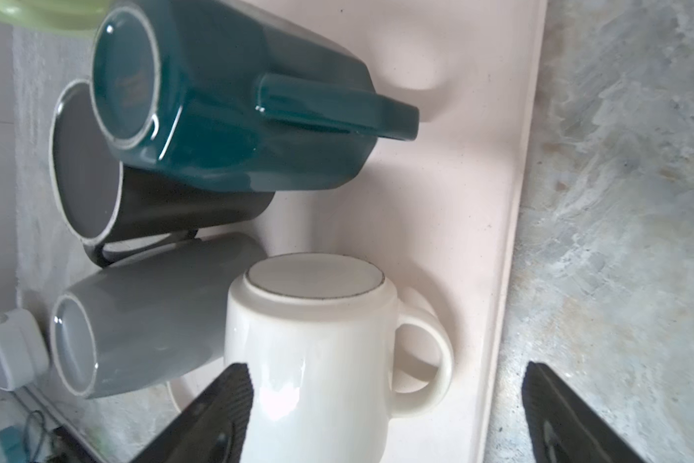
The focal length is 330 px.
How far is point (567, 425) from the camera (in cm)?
7.0
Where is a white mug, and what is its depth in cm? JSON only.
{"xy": [316, 346], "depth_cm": 13.6}
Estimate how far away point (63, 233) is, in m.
0.431
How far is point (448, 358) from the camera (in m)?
0.179
